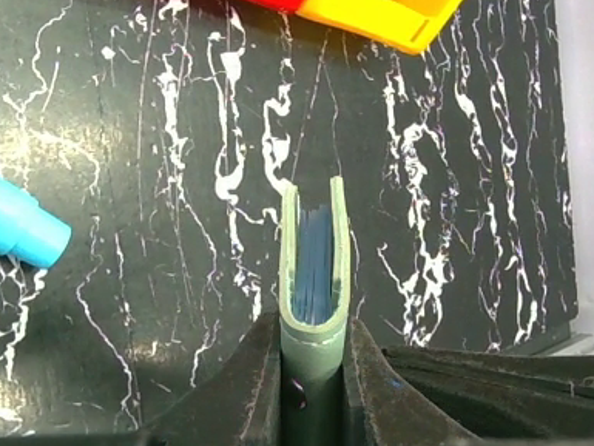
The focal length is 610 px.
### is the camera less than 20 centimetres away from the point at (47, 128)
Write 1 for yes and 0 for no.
0

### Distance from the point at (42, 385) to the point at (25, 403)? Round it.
~1 centimetre

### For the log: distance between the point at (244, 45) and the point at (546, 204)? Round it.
~39 centimetres

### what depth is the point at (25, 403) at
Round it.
~30 centimetres

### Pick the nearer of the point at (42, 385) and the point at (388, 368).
The point at (388, 368)

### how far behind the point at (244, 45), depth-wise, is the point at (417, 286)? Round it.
~10 centimetres

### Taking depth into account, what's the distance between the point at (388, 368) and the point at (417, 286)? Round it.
~40 centimetres

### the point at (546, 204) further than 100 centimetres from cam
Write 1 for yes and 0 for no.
0

